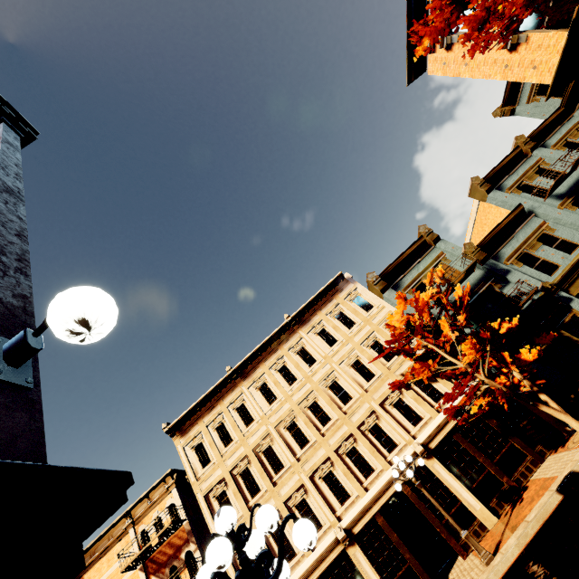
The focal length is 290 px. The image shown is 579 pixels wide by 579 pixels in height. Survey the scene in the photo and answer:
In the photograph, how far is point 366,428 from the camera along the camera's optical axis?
1472 cm

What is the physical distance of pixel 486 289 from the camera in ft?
53.6

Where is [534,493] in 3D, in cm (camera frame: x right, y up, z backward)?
(873, -728, -1033)

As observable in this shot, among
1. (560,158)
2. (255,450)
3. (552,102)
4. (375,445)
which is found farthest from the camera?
(552,102)

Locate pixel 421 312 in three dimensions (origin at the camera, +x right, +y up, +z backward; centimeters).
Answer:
(634, -111, -1395)

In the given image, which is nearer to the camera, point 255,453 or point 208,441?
point 255,453

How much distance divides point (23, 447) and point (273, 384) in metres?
17.2

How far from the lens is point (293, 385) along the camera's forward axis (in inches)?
677

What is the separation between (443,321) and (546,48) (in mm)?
11844

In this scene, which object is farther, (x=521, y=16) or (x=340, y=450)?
(x=340, y=450)

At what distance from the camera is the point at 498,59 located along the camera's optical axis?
512 inches

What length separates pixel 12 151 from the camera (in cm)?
458

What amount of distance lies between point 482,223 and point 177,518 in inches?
1095

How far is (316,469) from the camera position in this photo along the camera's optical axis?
14.5 meters

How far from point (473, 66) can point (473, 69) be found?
0.38 feet

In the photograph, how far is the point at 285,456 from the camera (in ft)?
50.2

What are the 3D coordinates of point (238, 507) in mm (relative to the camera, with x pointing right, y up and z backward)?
(-2591, -11073, -14672)

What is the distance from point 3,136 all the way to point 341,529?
54.6 feet

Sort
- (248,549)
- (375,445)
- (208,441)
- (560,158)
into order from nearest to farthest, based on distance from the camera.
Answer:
(248,549) < (375,445) < (208,441) < (560,158)

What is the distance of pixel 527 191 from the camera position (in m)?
19.1

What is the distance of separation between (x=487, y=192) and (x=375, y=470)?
18617 mm

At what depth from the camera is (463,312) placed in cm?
1372

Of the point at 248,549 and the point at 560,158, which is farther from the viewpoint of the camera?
the point at 560,158
